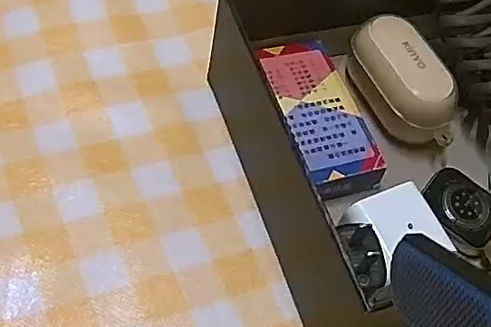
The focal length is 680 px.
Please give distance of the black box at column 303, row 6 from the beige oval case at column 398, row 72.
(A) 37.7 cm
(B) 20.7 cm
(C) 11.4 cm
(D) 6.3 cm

D

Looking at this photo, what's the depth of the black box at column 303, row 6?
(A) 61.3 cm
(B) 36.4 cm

B

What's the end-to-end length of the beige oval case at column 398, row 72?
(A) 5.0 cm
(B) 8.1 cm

B

